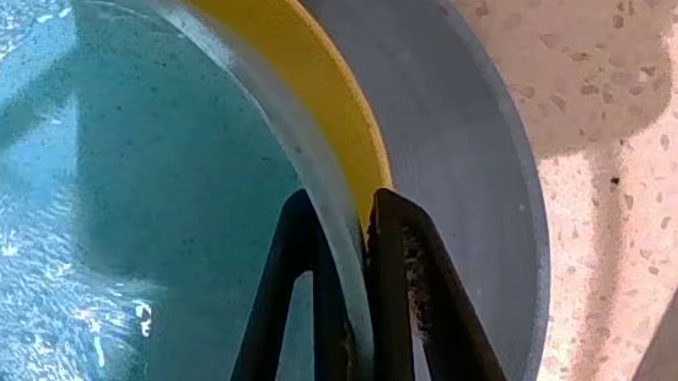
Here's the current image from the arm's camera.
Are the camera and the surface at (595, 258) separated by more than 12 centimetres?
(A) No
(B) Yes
B
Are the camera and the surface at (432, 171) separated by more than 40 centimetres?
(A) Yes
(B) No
B
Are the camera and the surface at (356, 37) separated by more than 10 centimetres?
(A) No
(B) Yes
B
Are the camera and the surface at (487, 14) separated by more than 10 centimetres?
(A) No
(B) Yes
B
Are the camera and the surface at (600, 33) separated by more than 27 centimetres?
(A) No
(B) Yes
A
